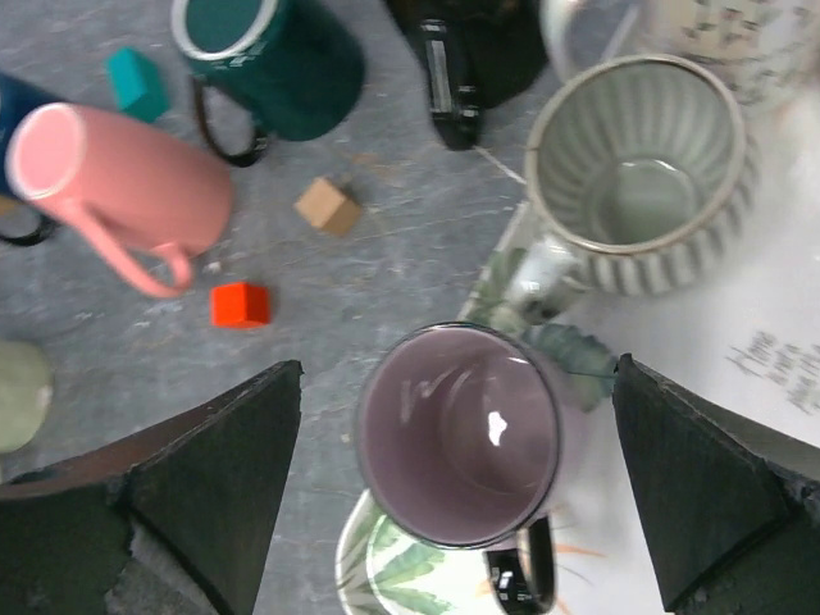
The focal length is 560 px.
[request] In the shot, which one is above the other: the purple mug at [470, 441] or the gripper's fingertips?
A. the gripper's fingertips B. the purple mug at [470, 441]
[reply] A
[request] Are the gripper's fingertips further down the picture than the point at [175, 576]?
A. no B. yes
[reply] A
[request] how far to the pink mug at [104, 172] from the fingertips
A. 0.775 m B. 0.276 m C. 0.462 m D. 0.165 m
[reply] B
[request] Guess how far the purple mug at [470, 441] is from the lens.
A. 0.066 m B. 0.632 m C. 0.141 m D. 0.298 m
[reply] D
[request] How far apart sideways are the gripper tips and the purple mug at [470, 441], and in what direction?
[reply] 0.006 m to the right
